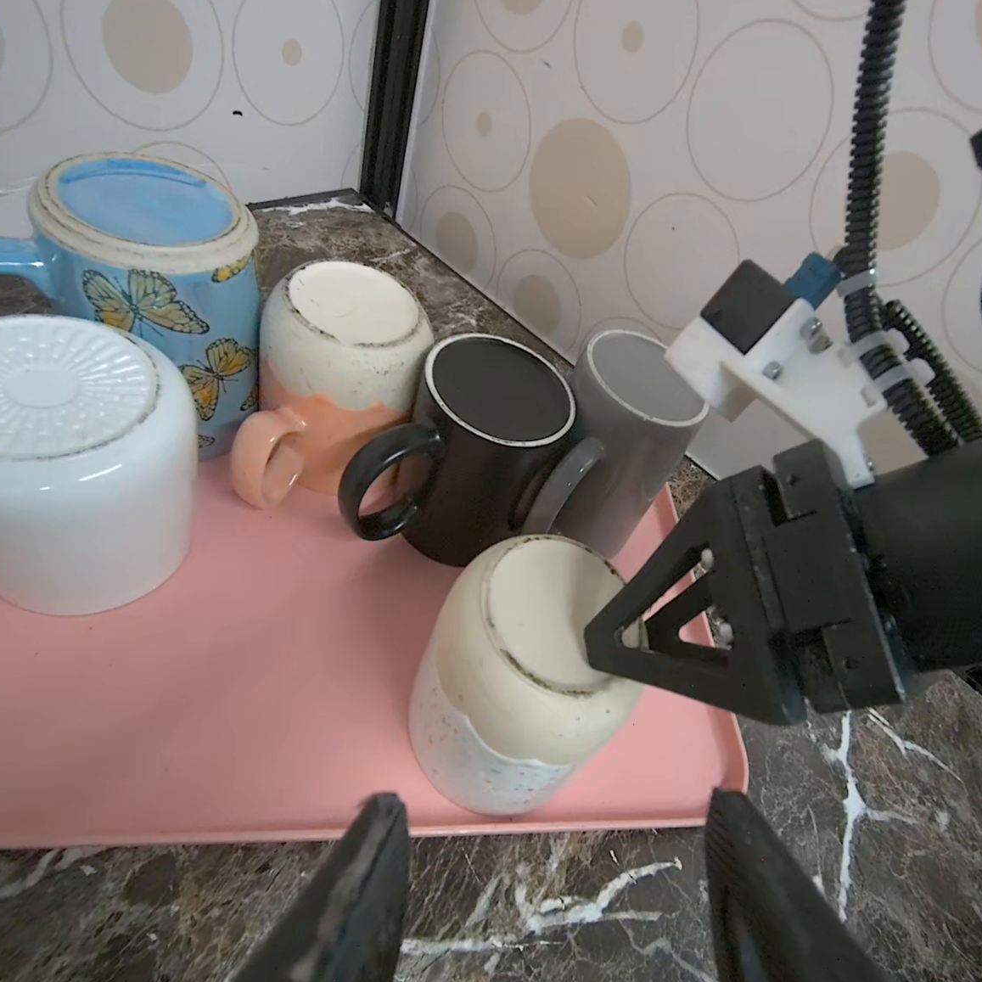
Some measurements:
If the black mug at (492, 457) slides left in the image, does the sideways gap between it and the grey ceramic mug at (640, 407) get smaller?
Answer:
no
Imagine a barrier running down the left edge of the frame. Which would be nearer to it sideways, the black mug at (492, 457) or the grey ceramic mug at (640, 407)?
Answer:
the black mug
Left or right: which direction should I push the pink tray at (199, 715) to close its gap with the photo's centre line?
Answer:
right
